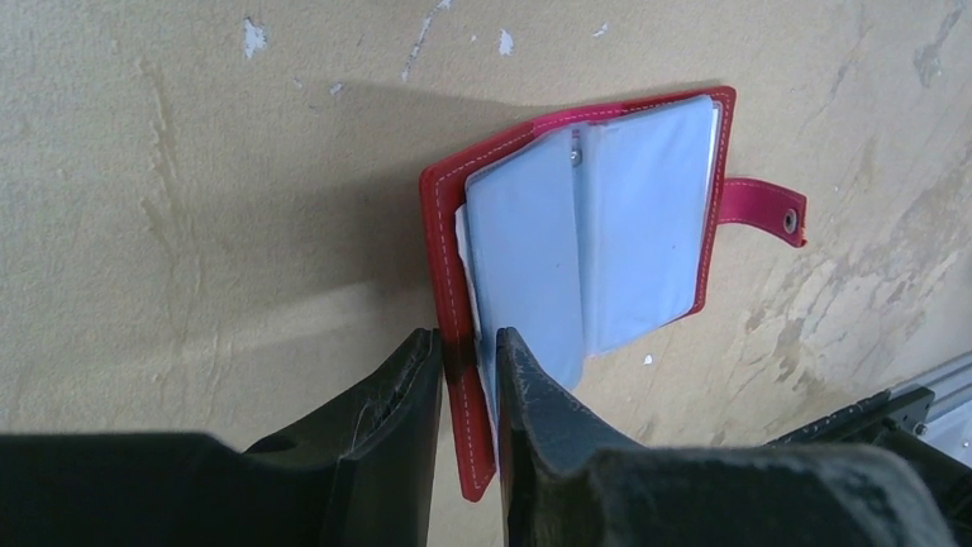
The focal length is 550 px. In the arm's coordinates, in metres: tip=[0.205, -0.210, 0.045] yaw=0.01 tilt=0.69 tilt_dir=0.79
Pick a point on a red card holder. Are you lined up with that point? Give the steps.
Red card holder: at (758, 204)
Spot straight below the gripper: (462, 334)
Offset right in the image ≈ 0.150 m
Offset up in the image ≈ 0.011 m
Image right, in the arm's axes = (cos(yaw), sin(yaw)) = (cos(0.01), sin(0.01)) = (1.000, 0.010)
Image up, in the arm's axes = (-sin(yaw), cos(yaw)) = (-0.010, 1.000)
Move = offset right · image right + offset up · image up = 0.150 · (1.000, 0.010) + 0.011 · (-0.010, 1.000) = (0.150, 0.012) m
Goal = tip + move = (0.205, -0.210) + (0.150, 0.012) = (0.355, -0.198) m
Length of the move = √(0.150² + 0.012²) = 0.150 m
Lined up (within 0.02 m)? 0.150 ≥ 0.02, so no
